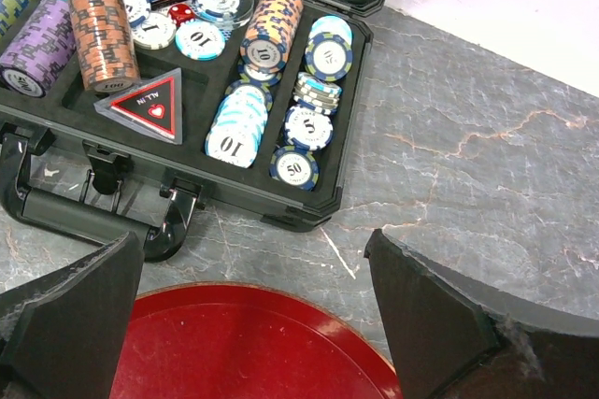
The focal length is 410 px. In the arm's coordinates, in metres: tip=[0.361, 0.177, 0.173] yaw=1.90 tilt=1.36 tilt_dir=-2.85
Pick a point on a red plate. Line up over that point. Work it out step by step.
Red plate: pixel (236, 353)
Spot straight below the gripper: (215, 317)
Error right in the picture ~ 0.016 m
Error up in the picture ~ -0.024 m
Picture right, in the arm's axes = (cos(yaw), sin(yaw)) = (cos(1.90), sin(1.90)) = (-0.323, 0.946)
Picture up, in the arm's axes = (-sin(yaw), cos(yaw)) = (-0.946, -0.323)
Move = error right * picture right + error up * picture up = 0.016 * (-0.323, 0.946) + (-0.024) * (-0.946, -0.323) = (0.018, 0.023) m
New position = tip + move = (0.361, 0.177) + (0.018, 0.023) = (0.379, 0.200) m
Length of the move = sqrt(0.018**2 + 0.023**2) = 0.029 m
Already lined up (within 0.02 m)? 0.029 >= 0.02, so no
